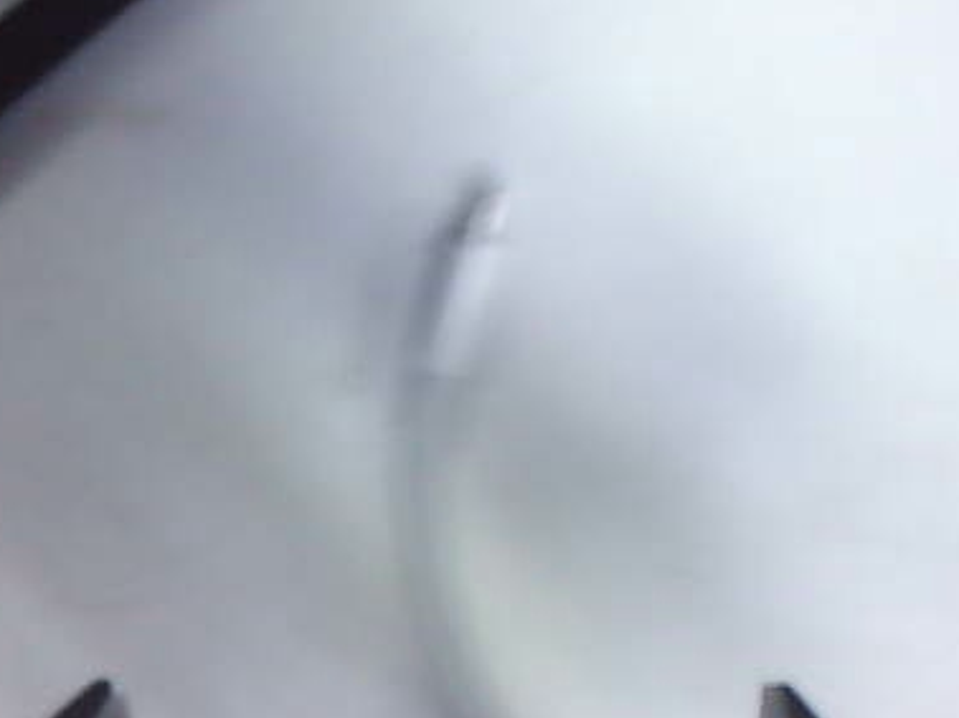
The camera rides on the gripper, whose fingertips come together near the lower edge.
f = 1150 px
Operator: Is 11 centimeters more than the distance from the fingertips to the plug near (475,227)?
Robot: Yes
